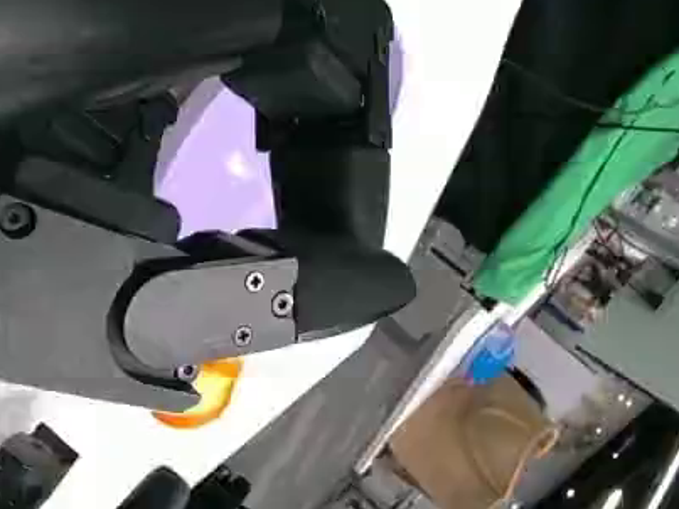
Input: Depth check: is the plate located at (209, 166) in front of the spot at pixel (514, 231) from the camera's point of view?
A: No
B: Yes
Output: B: Yes
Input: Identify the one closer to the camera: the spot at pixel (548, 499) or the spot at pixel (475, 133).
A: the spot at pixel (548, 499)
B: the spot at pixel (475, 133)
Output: B: the spot at pixel (475, 133)
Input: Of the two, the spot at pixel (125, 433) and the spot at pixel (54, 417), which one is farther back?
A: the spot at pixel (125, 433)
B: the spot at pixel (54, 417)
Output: A: the spot at pixel (125, 433)
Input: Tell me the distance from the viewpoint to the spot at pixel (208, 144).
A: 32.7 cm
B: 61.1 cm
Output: A: 32.7 cm
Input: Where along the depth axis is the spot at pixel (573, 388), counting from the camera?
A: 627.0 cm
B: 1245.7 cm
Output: A: 627.0 cm
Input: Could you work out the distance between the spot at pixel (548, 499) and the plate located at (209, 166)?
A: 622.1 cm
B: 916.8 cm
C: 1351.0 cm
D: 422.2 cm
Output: A: 622.1 cm
